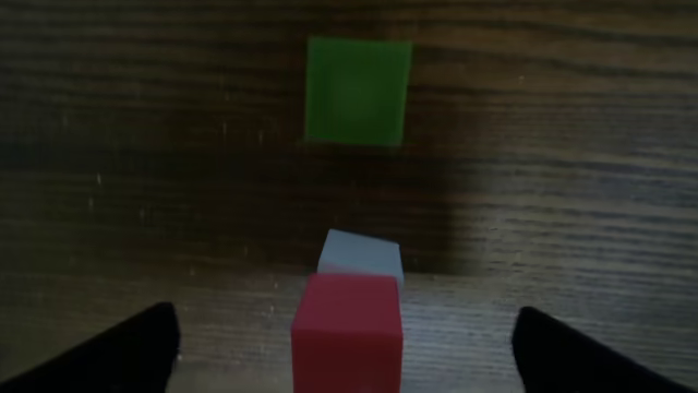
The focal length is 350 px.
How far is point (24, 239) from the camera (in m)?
0.141
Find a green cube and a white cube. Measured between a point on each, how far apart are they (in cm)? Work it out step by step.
Green cube: at (359, 90), depth ≈ 9.1 cm
White cube: at (360, 259), depth ≈ 11.2 cm
Offset across the image ≈ 4.7 cm
Depth offset = 11.2 - 9.1 = 2.1 cm
Straight-line distance = sqrt(offset across the image^2 + depth offset^2) = sqrt(4.7^2 + 2.1^2) = 5.1 cm
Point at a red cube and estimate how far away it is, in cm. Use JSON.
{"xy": [347, 332], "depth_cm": 8.0}
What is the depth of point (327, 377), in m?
0.083
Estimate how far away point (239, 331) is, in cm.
14.3
